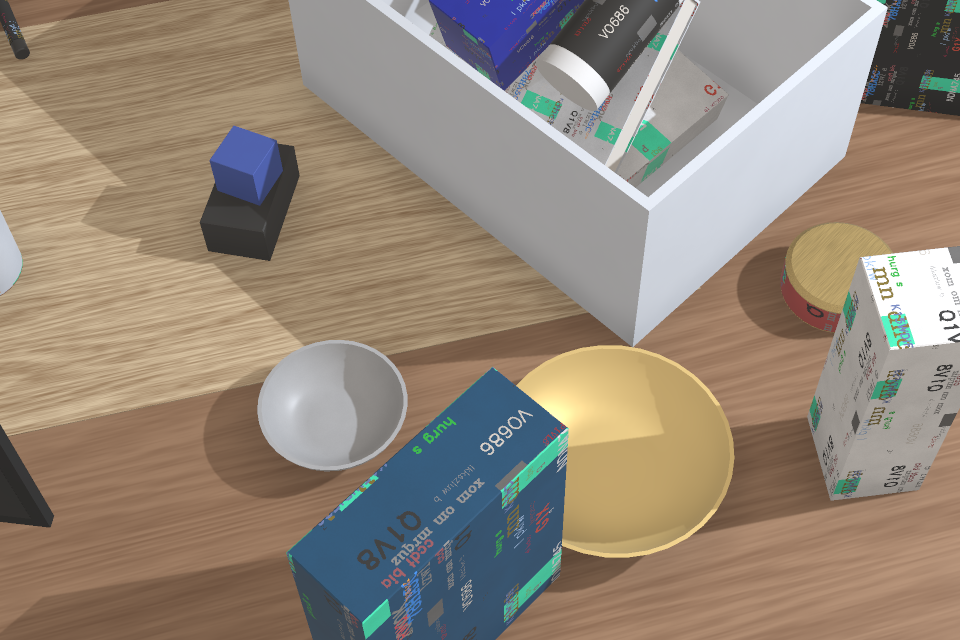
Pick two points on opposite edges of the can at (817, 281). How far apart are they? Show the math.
Real span ≈ 8.5 cm
Opposite edges: (794, 313), (858, 226)
Apparent span = √((858 - 794)² + (313 - 226)²) = 108 px
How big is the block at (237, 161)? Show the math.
Real span ≈ 5.3 cm
Opposite edges: (214, 153), (278, 176)
Apparent span = √((278 - 214)² + (176 - 153)²) = 68 px
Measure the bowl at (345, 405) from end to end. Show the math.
Real span ≈ 10.7 cm
Opposite edges: (258, 405), (406, 405)
Apparent span = 406 - 258 = 148 px
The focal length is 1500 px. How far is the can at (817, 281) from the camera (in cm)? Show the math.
Distance from the camera = focal length · real span / apparent span = 1500 · 8.5 / 108 = 118.1 cm
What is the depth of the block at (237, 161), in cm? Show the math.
Distance from the camera = focal length · real span / apparent span = 1500 · 5.3 / 68 = 116.9 cm
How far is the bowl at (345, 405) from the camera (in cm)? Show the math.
Distance from the camera = focal length · real span / apparent span = 1500 · 10.7 / 148 = 108.4 cm
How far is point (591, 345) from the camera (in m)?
1.140
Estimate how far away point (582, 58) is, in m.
1.072
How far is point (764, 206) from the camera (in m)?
1.162
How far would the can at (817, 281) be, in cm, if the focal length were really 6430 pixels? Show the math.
Distance from the camera = focal length · real span / apparent span = 6430 · 8.5 / 108 = 506.1 cm
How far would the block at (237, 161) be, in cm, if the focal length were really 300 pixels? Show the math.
Distance from the camera = focal length · real span / apparent span = 300 · 5.3 / 68 = 23.4 cm
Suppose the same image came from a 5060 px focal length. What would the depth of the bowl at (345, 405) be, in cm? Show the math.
Distance from the camera = focal length · real span / apparent span = 5060 · 10.7 / 148 = 365.8 cm
